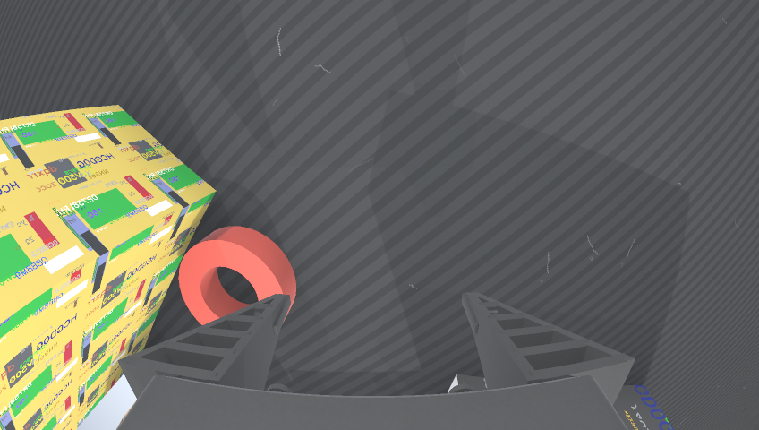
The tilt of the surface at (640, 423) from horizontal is 90°.
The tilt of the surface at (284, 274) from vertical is 0°.
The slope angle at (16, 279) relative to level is 90°.
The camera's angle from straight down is 18°.
